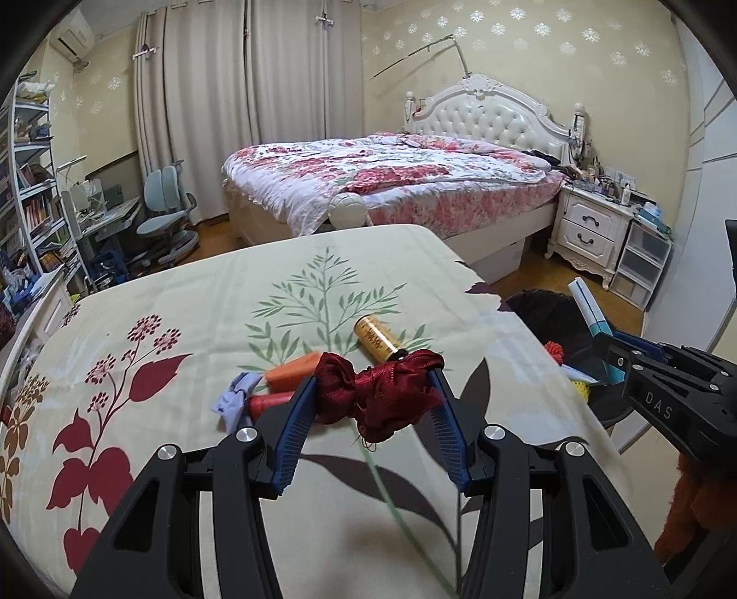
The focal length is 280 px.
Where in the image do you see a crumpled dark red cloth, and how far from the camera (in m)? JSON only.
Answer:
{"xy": [378, 392], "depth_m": 0.103}

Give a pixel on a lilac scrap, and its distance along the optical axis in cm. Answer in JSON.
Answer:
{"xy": [235, 401], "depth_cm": 18.1}

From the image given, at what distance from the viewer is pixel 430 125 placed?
2.369 m

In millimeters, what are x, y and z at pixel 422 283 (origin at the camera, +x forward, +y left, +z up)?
(336, -63, 32)

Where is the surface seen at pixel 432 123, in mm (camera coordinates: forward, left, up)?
(2343, -623, 1872)

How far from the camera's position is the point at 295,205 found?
28.09 inches

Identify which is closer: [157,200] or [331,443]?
[331,443]

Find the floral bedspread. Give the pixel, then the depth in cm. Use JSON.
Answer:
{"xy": [399, 173], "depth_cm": 83.6}

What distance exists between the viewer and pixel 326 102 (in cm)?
247.0

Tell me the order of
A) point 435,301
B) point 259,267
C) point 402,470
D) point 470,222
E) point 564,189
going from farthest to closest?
1. point 564,189
2. point 470,222
3. point 259,267
4. point 435,301
5. point 402,470

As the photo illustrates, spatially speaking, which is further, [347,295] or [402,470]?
[347,295]

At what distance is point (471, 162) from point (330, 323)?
1.287 m

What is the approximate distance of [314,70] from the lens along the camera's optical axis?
2167mm

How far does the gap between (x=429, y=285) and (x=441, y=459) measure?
0.210 m

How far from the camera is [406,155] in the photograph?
1.251m

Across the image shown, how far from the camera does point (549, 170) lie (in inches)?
52.77

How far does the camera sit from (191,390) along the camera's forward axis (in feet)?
0.687

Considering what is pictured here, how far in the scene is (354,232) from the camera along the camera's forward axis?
0.462 meters

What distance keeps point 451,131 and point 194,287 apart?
2.694 metres

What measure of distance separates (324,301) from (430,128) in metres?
2.835
